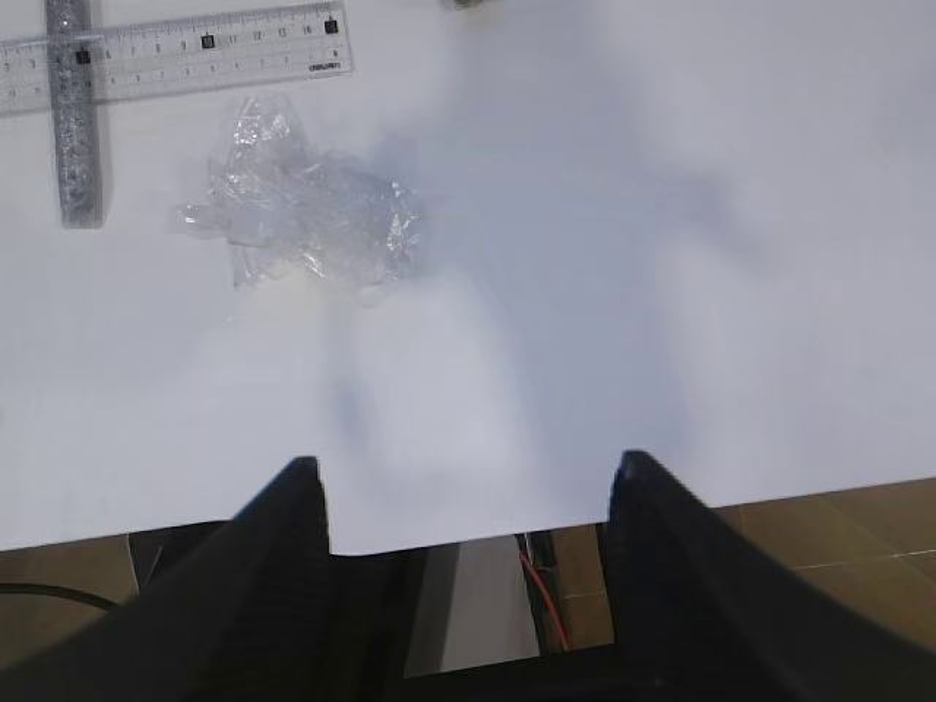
Question: What move in the plane normal to the approach direction makes the tool tip face the silver glitter glue tube head-on? Tell me briefly.
Answer: 155mm to the left and 9mm up should do it.

Question: What is the depth gap between the gripper fingertips and the silver glitter glue tube, along the approach direction only? Tell me briefly.
Answer: The silver glitter glue tube is 206mm ahead.

